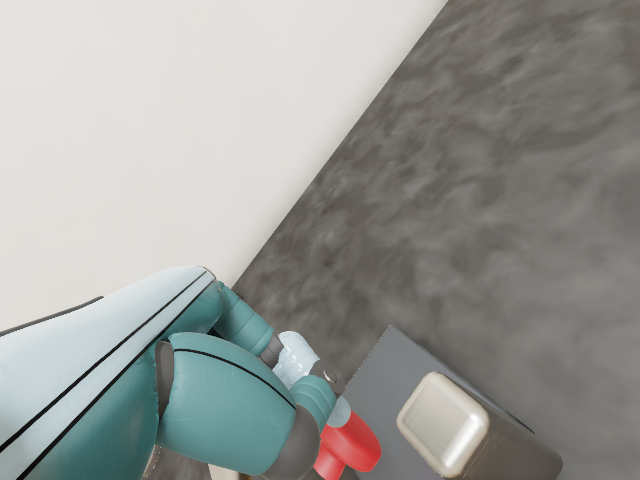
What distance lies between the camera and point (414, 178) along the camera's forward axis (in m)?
0.40

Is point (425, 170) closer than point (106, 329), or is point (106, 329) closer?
point (106, 329)

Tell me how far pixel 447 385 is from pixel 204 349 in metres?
0.09

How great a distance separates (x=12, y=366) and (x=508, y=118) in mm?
421

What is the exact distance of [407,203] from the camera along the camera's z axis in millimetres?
383

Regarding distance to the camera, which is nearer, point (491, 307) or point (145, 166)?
point (491, 307)

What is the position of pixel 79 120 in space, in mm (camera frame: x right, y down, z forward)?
(-300, -149, 405)

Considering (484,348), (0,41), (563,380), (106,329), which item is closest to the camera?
(106,329)

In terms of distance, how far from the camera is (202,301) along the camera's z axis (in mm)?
97

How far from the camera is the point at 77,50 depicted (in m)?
0.38

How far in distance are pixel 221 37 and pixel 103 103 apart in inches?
7.11

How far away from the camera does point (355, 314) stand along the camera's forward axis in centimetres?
34.6

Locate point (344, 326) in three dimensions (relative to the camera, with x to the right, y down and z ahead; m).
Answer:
(0.026, 0.093, 0.348)

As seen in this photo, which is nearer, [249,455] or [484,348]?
[249,455]

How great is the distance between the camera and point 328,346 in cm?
34.7

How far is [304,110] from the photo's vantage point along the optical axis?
545 millimetres

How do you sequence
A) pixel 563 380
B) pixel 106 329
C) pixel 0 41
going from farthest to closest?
pixel 0 41 → pixel 563 380 → pixel 106 329

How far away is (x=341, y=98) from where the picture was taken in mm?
572

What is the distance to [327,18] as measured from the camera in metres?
0.52

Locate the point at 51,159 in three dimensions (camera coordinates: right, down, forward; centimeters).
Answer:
(-33.4, -10.0, 40.3)

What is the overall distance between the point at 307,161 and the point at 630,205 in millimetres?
438

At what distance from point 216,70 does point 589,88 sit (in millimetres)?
443

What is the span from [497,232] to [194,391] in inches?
11.48
